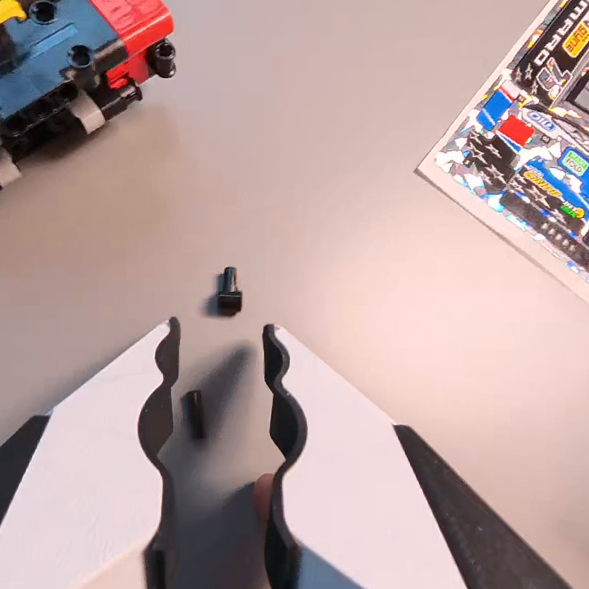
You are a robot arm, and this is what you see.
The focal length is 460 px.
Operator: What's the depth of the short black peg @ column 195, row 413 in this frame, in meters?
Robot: 0.145 meters
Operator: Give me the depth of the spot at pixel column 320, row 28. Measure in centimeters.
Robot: 21.1 centimeters
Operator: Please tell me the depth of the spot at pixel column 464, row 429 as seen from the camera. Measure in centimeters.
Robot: 16.9 centimeters
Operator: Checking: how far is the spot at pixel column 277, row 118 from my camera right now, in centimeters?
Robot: 19.3 centimeters
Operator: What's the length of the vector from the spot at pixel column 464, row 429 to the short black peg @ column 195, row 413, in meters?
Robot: 0.096 meters
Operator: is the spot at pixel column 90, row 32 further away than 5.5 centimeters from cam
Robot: Yes
